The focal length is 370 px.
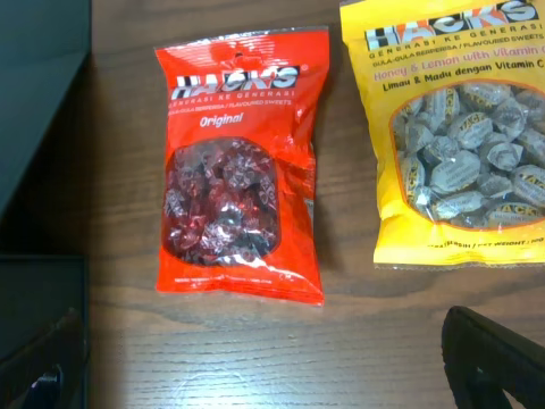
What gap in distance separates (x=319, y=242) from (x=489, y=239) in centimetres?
9.1

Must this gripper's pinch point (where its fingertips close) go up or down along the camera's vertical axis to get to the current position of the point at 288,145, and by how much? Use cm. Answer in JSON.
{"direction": "up", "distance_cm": 6.9}

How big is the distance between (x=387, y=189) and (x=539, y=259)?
0.268ft

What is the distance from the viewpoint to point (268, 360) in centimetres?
22.7

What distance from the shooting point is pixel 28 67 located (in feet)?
0.972

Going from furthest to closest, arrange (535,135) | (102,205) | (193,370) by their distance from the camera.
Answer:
(102,205) → (193,370) → (535,135)

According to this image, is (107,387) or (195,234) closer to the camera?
(195,234)

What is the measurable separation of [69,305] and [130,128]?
0.132 m

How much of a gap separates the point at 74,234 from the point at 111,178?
51mm

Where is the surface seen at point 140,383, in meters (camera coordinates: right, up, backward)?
(-0.089, -0.120, -0.244)

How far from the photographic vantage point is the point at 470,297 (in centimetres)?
20.8

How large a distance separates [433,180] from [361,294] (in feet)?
0.254

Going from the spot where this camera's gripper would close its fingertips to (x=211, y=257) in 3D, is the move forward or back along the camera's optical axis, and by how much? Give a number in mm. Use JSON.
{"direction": "forward", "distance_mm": 122}

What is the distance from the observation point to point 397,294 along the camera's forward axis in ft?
0.710

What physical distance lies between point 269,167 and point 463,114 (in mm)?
107

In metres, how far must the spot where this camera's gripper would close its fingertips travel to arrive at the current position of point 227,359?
0.154

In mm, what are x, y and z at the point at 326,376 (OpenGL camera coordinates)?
(32, -102, -219)

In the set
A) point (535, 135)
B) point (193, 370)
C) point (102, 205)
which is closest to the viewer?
point (535, 135)

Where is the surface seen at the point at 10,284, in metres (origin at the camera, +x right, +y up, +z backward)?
(-0.150, -0.046, -0.203)

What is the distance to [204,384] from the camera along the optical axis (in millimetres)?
234

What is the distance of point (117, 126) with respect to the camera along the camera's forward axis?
27.4cm

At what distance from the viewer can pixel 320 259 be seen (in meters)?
0.228

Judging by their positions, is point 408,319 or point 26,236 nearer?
point 408,319

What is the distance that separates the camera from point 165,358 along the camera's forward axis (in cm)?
24.2

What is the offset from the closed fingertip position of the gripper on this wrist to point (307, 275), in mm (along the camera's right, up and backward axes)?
(23, -4, -106)

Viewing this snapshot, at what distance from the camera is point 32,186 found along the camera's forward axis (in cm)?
28.4

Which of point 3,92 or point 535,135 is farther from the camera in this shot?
point 3,92
